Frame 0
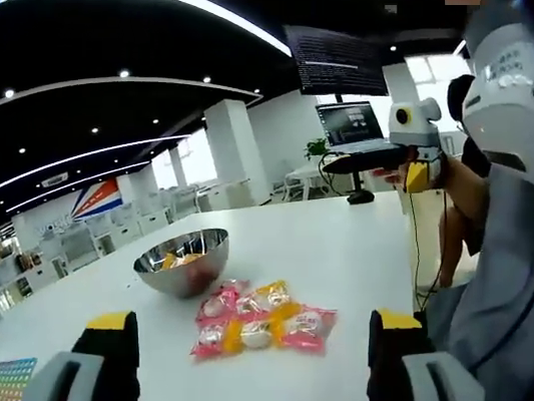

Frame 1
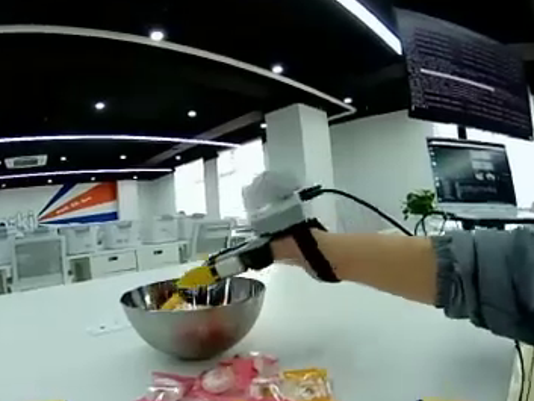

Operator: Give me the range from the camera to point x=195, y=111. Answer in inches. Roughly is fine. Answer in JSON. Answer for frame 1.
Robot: {"estimate_in": 196}
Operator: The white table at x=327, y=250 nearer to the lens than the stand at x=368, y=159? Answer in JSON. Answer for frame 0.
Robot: {"estimate": false}
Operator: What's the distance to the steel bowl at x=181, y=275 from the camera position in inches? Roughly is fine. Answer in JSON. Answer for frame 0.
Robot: {"estimate_in": 11}
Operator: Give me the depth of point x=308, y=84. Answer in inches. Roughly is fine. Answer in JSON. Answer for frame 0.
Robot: {"estimate_in": 31}
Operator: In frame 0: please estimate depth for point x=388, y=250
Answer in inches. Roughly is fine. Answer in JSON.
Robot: {"estimate_in": 13}
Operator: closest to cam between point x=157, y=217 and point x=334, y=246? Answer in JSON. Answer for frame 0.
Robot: {"estimate": "point x=334, y=246"}
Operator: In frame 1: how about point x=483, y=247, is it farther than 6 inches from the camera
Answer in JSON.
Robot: {"estimate": true}
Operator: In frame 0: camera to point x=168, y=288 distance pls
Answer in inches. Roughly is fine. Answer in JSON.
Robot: {"estimate_in": 12}
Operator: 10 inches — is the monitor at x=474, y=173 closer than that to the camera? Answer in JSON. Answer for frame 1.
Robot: {"estimate": false}
